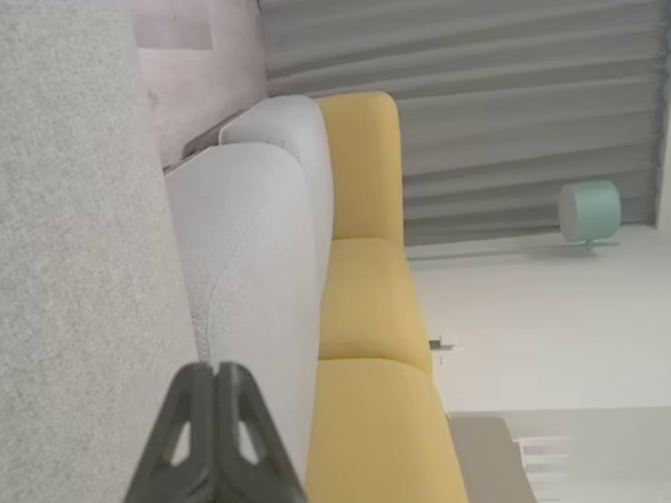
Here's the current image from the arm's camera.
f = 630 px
the surface at x=534, y=470 distance to camera (m):
2.04
distance camera to the surface at x=337, y=115 (m):
2.84
camera-nearest of the surface at x=400, y=338 and the surface at x=650, y=356:
surface at x=400, y=338
the surface at x=423, y=449 z distance from camera (m):
1.36
depth to the surface at x=607, y=5 (m):
3.59
the surface at x=387, y=306 depth value (m):
2.12
straight-line distance the surface at x=423, y=449 to the surface at x=607, y=5 (m):
2.99
estimated 3D distance, the surface at x=337, y=115 to the surface at x=534, y=470 (m):
1.62
